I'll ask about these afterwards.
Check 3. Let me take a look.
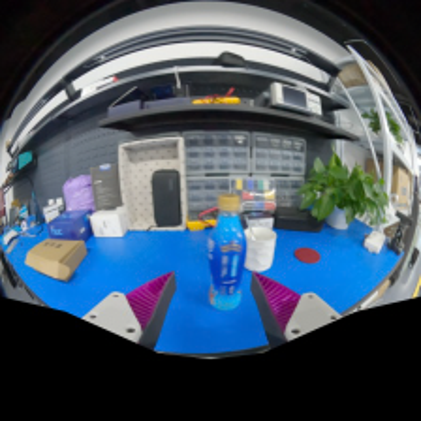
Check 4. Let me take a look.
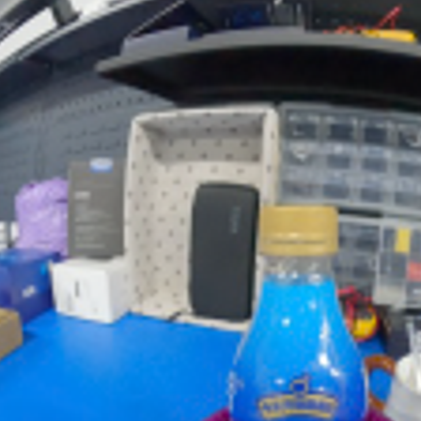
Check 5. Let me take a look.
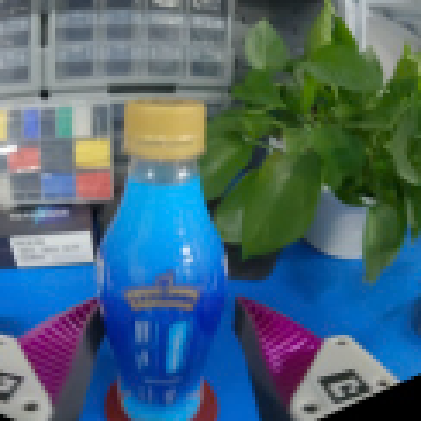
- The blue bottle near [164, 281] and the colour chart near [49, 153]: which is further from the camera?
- The colour chart.
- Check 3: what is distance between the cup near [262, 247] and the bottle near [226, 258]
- Roughly 15.1 centimeters.
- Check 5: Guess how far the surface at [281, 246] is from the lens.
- Roughly 24.2 centimeters.
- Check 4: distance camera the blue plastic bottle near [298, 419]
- Roughly 8.3 centimeters.
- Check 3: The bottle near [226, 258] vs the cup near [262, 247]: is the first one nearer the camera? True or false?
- True.
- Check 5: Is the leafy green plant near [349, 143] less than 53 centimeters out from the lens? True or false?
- True.
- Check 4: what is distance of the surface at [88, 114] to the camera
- Roughly 91.4 centimeters.
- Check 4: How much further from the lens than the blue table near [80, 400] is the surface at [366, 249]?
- Roughly 18.7 centimeters.
